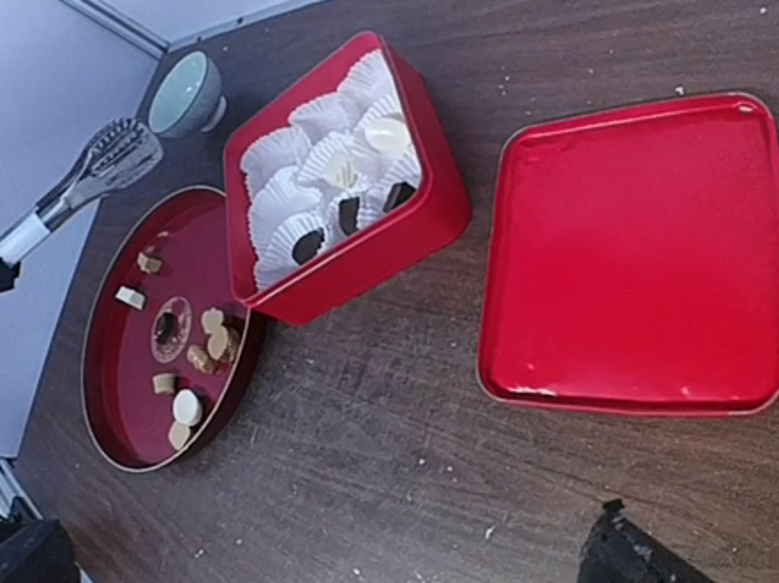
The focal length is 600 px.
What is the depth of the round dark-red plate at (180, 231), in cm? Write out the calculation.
Actual size ≈ 30.2 cm
Edge pixels: (131, 471), (218, 190)
Apparent size = √((218 - 131)² + (471 - 190)²) = 294 px
Depth = focal length × actual size / apparent size = 600 × 30.2 / 294 = 61.6 cm
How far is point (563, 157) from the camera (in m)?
0.371
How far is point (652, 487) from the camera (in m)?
0.261
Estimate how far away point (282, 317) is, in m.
0.467
